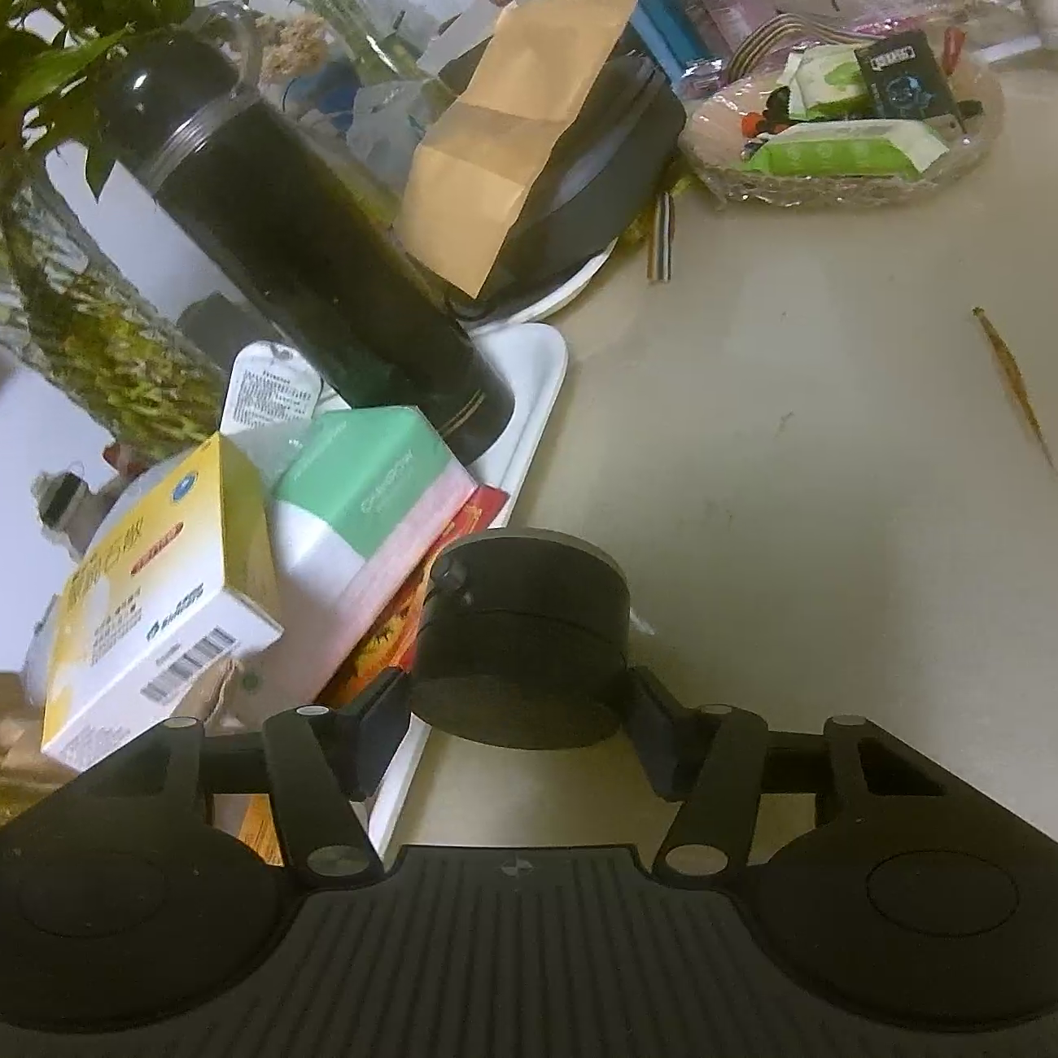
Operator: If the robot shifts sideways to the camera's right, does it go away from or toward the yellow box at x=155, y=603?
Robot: Away from
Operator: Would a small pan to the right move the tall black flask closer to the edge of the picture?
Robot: Yes
